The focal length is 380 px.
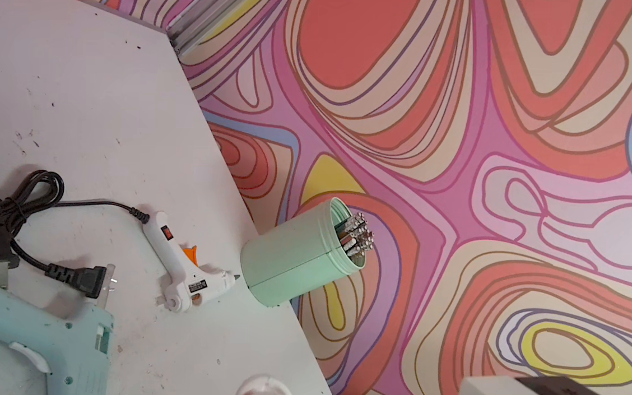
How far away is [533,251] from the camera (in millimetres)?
550

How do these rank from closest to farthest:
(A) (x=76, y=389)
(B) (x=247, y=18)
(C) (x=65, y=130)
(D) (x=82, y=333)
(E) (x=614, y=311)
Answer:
(A) (x=76, y=389)
(D) (x=82, y=333)
(C) (x=65, y=130)
(E) (x=614, y=311)
(B) (x=247, y=18)

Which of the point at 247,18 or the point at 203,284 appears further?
the point at 247,18

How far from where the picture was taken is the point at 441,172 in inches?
22.98

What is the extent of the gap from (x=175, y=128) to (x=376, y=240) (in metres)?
0.351

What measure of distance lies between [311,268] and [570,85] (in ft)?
1.340

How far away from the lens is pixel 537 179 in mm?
543

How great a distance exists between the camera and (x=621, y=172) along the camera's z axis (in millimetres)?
512

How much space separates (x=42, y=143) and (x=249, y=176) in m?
0.365

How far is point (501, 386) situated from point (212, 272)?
0.385 m

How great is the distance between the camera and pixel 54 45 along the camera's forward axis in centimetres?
42.5

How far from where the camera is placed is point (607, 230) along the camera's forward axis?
1.708 feet

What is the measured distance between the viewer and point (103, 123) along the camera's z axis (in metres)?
0.436

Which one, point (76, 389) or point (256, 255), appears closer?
point (76, 389)

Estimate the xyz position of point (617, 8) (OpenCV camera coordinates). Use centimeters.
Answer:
(36.9, -21.4, 50.4)

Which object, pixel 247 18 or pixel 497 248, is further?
pixel 247 18

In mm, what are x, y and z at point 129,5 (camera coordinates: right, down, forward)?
(-282, -267, 593)

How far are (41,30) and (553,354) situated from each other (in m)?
0.772

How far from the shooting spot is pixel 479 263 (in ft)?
1.886

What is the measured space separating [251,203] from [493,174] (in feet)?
1.324

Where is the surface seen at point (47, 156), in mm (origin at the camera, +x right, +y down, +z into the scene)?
(-257, -35, 357)

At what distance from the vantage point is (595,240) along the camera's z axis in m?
0.525

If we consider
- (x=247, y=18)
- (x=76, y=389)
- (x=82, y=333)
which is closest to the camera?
(x=76, y=389)
